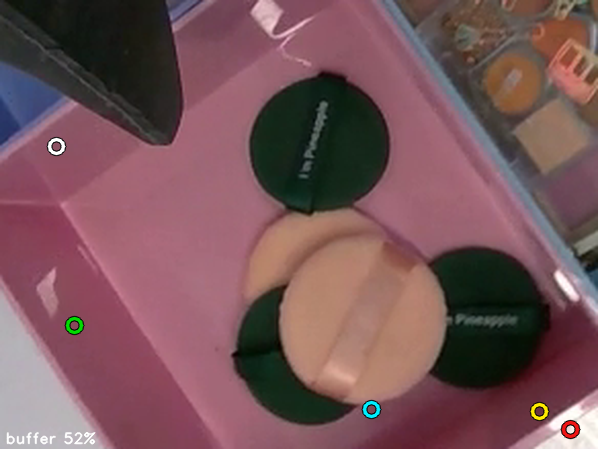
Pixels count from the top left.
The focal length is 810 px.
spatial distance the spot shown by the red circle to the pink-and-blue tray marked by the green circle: 18 cm
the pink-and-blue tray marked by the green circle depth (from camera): 28 cm
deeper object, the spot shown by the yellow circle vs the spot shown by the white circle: the spot shown by the white circle
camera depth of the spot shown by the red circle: 29 cm
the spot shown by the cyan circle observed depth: 31 cm
